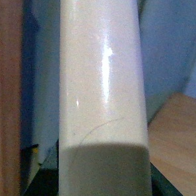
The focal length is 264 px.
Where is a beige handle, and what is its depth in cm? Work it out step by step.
Location: (102, 53)
Edge pixels: (60, 81), (142, 78)
Apparent size = sqrt((142 - 60)^2 + (81 - 78)^2) = 82 px
Real size: about 2.4 cm
Depth = focal length * real size / apparent size = 264 * 2.4 / 82 = 7.7 cm
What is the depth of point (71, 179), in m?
0.067
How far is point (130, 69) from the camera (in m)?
0.076
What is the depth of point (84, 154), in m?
0.068
